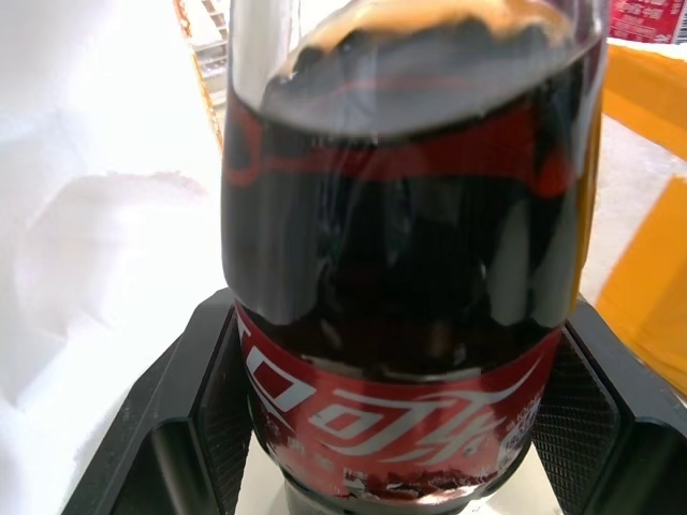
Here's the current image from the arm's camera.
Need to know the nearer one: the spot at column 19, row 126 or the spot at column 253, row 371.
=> Out of the spot at column 19, row 126 and the spot at column 253, row 371, closest to the camera is the spot at column 253, row 371.
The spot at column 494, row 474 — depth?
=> The distance between the lens and the spot at column 494, row 474 is 7 centimetres.
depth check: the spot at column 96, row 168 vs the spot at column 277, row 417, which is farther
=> Of the spot at column 96, row 168 and the spot at column 277, row 417, the more remote from the camera is the spot at column 96, row 168.
